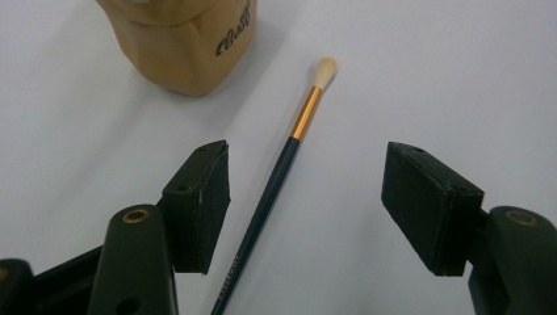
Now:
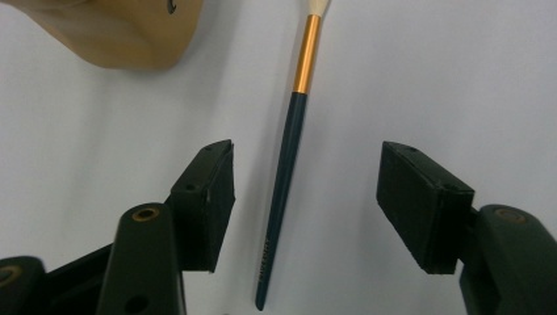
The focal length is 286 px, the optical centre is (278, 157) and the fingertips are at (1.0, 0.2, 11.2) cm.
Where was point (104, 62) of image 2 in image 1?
[153, 76]
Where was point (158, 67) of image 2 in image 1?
[192, 92]
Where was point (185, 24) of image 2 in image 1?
[224, 67]
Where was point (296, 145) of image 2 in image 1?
[284, 175]
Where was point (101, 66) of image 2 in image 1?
[149, 79]
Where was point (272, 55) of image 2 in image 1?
[280, 108]
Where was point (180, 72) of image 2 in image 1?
[206, 103]
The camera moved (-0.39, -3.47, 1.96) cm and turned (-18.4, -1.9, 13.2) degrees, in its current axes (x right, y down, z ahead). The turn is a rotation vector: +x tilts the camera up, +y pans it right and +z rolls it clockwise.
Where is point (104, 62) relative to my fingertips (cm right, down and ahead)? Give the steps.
Match in image 1: (153, 76)
Lens distortion: small
Without the rotation = (153, 76) rotated by (18.4, 1.9, -13.2) degrees = (119, 2)
Shift in y = 2 − 62 = -60 px
Pixels from centre = 2 − 157 = -155 px
Depth = (focal length × move down − pixels from centre × move ahead) / shift = (286 × (-3.47) − (-155) × 1.96) / (-60) = (-992.42 − (-303.8)) / (-60) = -688.62 / (-60) = 11.5 cm
Right of the camera = (x − centre x) × depth / focal length = (104 − 278) × 11.5 / 286 = -7.0 cm
Down from the camera = (y − centre y) × depth / focal length = (62 − 157) × 11.5 / 286 = -3.8 cm
Offset = (right, down, depth) − fingertips = (-7.0, -3.8, 11.5) − (1.0, 0.2, 11.2) = (-8.0, -4.0, 0.3) cm
Would closing now pinch that exact spot? no
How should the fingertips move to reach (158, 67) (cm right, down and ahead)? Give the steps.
Match in image 1: (192, 92)
Lens distortion: small
Without the rotation = (192, 92) rotated by (18.4, 1.9, -13.2) degrees = (167, 11)
Shift in y = 11 − 67 = -56 px
Pixels from centre = 11 − 157 = -146 px
Depth = (focal length × move down − pixels from centre × move ahead) / shift = (286 × (-3.47) − (-146) × 1.96) / (-56) = (-992.42 − (-286.16)) / (-56) = -706.26 / (-56) = 12.6 cm
Right of the camera = (x − centre x) × depth / focal length = (158 − 278) × 12.6 / 286 = -5.3 cm
Down from the camera = (y − centre y) × depth / focal length = (67 − 157) × 12.6 / 286 = -4.0 cm
Offset = (right, down, depth) − fingertips = (-5.3, -4.0, 12.6) − (1.0, 0.2, 11.2) = (-6.3, -4.2, 1.4) cm
Would closing now pinch that exact spot? no
